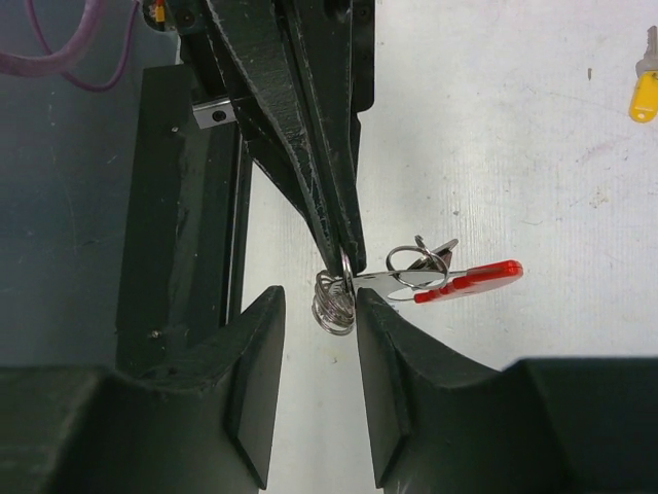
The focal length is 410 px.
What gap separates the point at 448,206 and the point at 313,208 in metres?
0.302

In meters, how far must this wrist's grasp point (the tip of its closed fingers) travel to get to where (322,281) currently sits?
0.009

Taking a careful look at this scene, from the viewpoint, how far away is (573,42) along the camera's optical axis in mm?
395

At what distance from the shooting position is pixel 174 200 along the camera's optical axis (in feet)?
1.565

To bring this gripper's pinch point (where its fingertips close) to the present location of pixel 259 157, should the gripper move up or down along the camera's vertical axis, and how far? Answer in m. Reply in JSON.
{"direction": "up", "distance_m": 0.055}

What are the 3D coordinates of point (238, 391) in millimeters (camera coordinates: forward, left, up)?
(70, 16, -25)

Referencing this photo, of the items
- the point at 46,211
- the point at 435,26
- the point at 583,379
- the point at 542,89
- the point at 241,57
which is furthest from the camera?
the point at 46,211

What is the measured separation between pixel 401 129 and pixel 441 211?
0.320ft

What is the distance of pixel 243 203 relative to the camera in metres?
0.458

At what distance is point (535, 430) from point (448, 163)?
1.324ft

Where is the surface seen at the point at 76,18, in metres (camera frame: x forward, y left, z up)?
(0.554, 0.346, 0.315)

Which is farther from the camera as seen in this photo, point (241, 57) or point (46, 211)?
point (46, 211)

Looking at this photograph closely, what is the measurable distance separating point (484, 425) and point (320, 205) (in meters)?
0.095

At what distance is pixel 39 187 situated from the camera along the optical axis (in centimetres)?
52.8

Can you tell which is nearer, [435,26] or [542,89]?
[542,89]

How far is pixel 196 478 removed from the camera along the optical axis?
58 mm

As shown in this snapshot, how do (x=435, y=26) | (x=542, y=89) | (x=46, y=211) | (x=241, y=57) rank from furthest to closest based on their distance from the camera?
(x=46, y=211), (x=435, y=26), (x=542, y=89), (x=241, y=57)

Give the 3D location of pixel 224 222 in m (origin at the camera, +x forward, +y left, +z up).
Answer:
(0.459, 0.116, 0.026)

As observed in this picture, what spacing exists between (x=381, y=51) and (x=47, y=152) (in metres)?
0.450

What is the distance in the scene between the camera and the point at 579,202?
37.4 cm

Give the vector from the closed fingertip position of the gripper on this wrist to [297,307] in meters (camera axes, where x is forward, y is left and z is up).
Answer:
(0.276, 0.028, -0.046)

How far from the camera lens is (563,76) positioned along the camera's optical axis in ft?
1.289

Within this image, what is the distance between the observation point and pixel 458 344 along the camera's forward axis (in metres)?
0.383

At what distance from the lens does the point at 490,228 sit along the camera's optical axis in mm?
390

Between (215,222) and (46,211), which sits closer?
(215,222)

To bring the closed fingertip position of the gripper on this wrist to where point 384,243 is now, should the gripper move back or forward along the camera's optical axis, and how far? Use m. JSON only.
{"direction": "forward", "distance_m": 0.263}

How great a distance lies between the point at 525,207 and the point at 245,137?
0.311 meters
